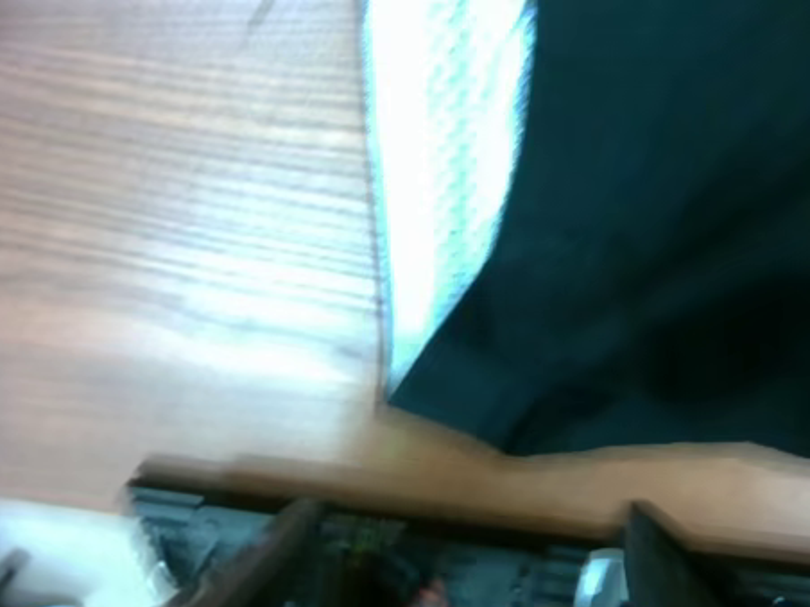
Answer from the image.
Operator: Are my finger tips less than 400 mm off from the black garment at (x=766, y=276)?
a. Yes
b. No
Robot: a.
